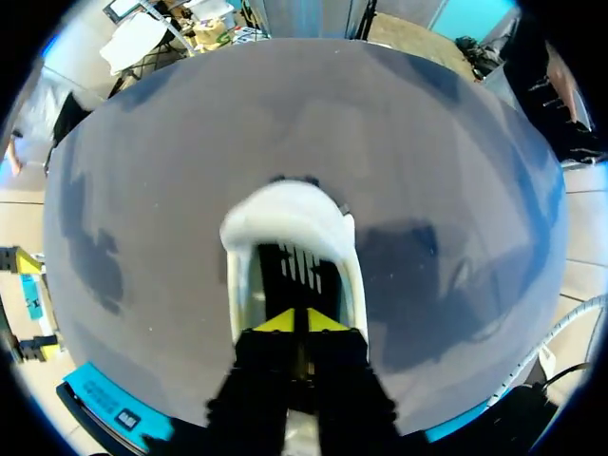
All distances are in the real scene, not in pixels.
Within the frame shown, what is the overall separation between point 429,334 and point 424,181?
174 millimetres

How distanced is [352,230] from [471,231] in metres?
0.154

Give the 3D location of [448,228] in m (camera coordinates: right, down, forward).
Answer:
(0.158, -0.004, 0.176)

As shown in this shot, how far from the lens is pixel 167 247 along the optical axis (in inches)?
7.35

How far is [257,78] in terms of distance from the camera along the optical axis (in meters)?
0.179

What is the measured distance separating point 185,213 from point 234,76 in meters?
0.175

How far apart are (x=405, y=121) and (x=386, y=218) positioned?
0.113 meters

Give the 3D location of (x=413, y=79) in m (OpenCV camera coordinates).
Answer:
(0.143, -0.197, 0.172)

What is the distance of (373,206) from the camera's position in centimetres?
17.8

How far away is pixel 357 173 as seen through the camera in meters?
0.178

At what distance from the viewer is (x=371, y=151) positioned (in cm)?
17.7

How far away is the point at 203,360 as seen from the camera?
0.188 metres

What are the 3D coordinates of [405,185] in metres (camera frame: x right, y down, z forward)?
(0.101, -0.046, 0.177)

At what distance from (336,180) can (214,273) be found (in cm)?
14.9

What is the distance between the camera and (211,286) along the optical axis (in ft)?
0.609

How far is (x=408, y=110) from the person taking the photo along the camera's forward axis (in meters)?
0.174

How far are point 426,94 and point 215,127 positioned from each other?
0.257 metres

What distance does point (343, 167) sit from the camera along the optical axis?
179 mm
